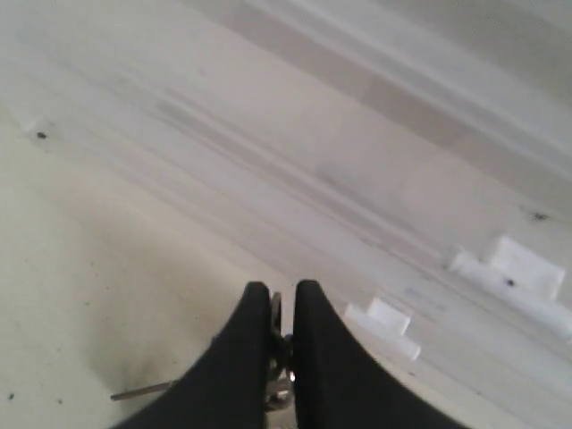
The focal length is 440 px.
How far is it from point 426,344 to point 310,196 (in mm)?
85

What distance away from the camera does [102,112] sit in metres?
0.220

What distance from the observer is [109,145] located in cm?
21.3

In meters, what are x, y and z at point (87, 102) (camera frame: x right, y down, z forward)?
(-0.098, -0.046, 0.220)

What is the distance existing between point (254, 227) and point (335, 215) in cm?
4.1

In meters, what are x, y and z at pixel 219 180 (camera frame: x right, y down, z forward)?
(-0.032, -0.007, 0.214)

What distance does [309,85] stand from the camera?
24.5 cm

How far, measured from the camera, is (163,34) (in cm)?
24.4

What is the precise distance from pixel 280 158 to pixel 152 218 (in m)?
0.069

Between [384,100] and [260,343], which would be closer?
[260,343]

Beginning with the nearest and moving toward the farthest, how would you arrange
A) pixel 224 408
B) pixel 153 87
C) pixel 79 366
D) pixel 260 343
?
1. pixel 224 408
2. pixel 260 343
3. pixel 79 366
4. pixel 153 87

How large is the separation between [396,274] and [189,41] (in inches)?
6.53

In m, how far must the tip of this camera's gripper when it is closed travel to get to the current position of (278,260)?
0.082

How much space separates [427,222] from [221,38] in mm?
150

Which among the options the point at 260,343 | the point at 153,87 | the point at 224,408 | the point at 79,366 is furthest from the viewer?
the point at 153,87

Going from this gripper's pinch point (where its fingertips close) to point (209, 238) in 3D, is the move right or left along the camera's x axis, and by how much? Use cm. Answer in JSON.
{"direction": "left", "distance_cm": 3.4}

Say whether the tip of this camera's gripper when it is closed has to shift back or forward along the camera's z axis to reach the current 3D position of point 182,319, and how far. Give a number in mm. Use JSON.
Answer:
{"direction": "forward", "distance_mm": 65}

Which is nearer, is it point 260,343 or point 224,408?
point 224,408

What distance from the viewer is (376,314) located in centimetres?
19.9

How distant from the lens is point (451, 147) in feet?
0.792

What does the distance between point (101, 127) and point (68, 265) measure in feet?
0.227

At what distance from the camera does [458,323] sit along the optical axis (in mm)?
202

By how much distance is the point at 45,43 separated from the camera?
0.231 m

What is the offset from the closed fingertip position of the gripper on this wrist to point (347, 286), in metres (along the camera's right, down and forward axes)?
(0.029, 0.010, 0.082)

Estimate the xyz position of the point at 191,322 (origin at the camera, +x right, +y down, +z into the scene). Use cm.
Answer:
(-3.9, 5.3, 18.5)

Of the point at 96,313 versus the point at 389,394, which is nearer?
the point at 389,394

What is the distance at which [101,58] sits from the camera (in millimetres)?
233
